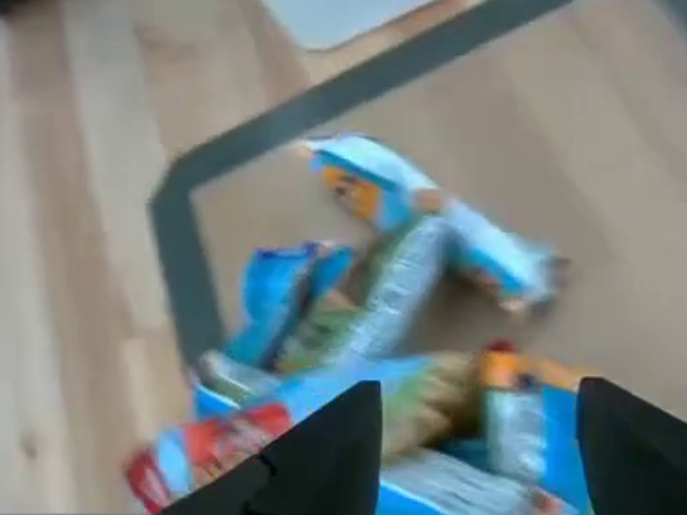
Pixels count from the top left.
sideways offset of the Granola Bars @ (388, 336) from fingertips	left 2.5 cm
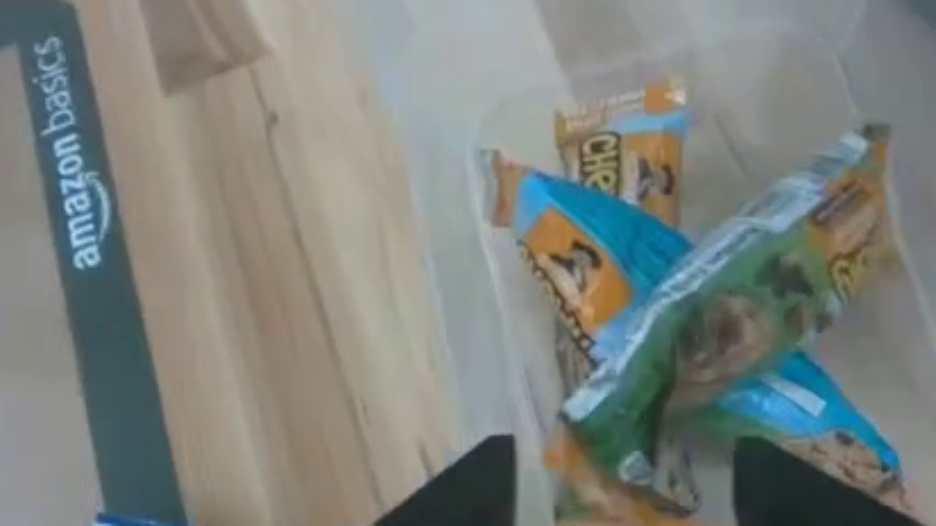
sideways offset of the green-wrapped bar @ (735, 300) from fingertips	right 3.1 cm
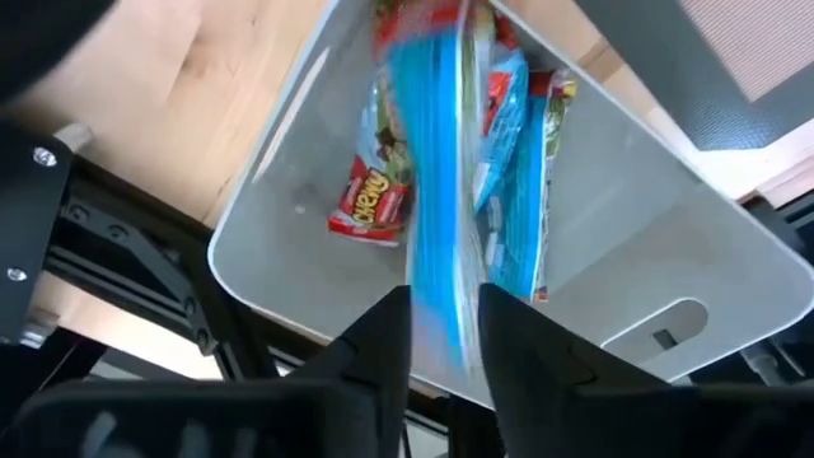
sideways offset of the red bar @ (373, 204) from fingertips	left 2.9 cm
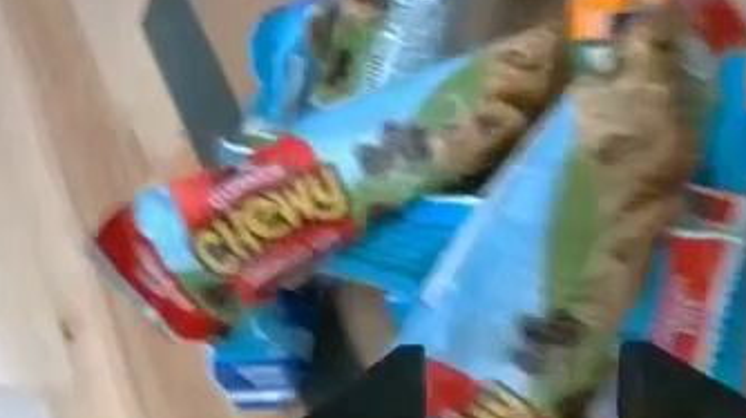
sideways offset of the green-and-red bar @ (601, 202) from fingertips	right 1.4 cm
